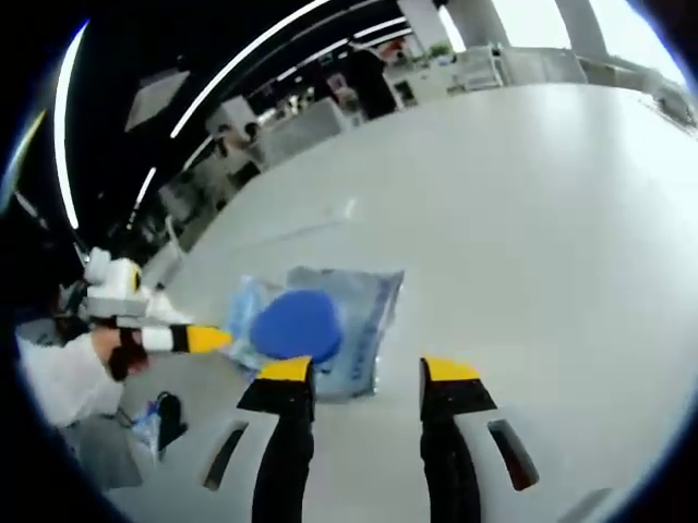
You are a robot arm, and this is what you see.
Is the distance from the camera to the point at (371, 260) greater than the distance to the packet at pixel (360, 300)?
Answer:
Yes.
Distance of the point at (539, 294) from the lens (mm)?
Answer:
About 127 mm.
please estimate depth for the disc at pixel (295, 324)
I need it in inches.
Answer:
About 7.8 in.
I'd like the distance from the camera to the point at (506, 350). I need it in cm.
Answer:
About 11.7 cm.
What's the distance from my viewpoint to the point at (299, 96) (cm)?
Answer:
About 267.5 cm.
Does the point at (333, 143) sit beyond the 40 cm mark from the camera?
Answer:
Yes.
